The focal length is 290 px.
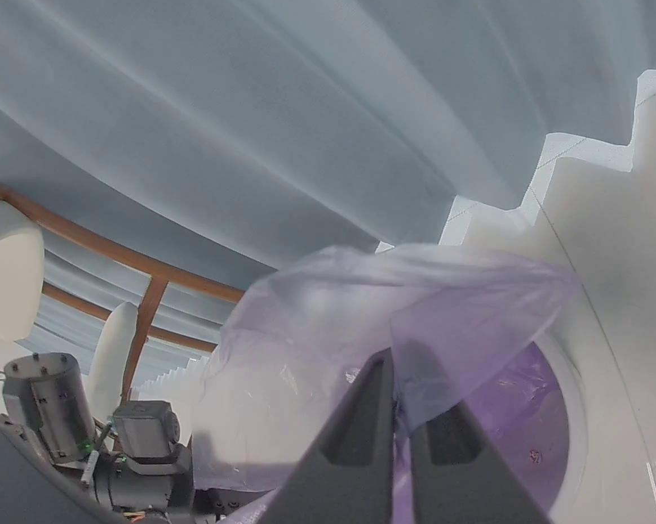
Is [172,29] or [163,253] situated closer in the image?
[172,29]

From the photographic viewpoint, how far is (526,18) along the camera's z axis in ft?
0.630

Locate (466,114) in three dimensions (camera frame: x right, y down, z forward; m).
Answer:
(0.145, -0.157, 0.260)

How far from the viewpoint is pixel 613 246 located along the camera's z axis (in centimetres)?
26.4

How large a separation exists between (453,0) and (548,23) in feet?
0.363

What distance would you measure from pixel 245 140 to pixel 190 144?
0.540 ft

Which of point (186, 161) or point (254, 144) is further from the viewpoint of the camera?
point (186, 161)

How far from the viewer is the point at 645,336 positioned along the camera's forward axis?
212mm

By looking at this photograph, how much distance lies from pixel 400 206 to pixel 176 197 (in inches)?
13.48

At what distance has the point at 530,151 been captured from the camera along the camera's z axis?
328 mm

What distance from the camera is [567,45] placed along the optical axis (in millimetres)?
185

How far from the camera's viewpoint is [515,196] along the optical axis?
1.182ft

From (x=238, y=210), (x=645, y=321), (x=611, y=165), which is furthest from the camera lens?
(x=238, y=210)

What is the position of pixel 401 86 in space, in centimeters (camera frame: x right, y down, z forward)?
(6.7, -17.3, 24.9)

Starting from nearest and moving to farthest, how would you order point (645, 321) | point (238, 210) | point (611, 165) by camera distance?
point (645, 321) → point (611, 165) → point (238, 210)

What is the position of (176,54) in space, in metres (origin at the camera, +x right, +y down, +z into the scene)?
(-0.167, -0.195, 0.241)

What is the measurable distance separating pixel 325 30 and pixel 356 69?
0.058 m

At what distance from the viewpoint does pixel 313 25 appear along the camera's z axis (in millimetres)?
220

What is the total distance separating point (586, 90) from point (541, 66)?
0.226ft

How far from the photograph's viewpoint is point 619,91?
18.5 cm

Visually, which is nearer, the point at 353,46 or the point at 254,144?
the point at 353,46

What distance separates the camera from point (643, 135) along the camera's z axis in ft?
0.762

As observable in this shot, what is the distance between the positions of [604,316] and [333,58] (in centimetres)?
45.1
